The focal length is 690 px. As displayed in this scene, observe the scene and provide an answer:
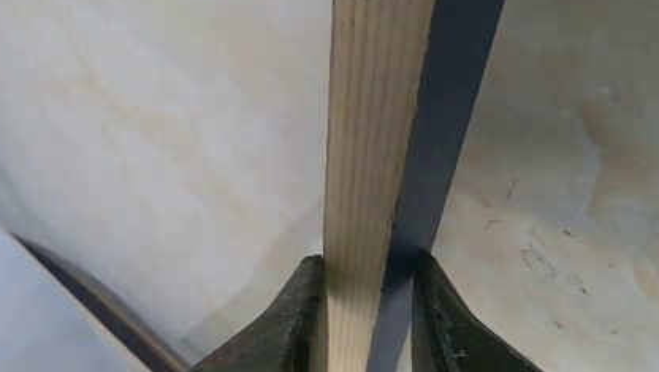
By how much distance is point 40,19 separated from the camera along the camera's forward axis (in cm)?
26.4

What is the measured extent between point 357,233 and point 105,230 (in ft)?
1.050

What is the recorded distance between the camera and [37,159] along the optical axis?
0.410 m

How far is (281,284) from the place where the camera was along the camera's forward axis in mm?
282

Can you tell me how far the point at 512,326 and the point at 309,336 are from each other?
10.2cm

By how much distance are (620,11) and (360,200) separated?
0.053m

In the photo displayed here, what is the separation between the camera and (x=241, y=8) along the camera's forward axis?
0.561 ft

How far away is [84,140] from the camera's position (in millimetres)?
326

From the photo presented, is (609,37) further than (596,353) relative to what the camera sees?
No

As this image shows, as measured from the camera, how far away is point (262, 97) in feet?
0.635

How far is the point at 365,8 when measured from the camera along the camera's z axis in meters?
0.094

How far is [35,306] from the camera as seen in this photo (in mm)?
687

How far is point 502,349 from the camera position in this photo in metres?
0.092

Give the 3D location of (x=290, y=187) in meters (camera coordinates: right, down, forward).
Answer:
(-0.012, 0.000, 0.218)

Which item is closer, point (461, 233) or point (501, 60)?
point (501, 60)

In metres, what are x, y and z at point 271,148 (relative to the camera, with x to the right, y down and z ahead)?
(-0.017, -0.012, 0.210)

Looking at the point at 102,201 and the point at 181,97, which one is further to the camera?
the point at 102,201

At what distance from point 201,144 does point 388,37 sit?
155 mm

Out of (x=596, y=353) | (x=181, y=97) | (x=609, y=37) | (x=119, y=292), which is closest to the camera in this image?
(x=609, y=37)

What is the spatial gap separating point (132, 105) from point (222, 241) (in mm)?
69

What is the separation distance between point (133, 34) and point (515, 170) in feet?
0.444

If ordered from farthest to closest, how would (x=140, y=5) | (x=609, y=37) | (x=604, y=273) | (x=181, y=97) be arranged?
1. (x=181, y=97)
2. (x=140, y=5)
3. (x=604, y=273)
4. (x=609, y=37)

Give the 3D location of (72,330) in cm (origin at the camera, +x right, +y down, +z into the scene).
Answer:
(-26.9, 15.1, 74.9)
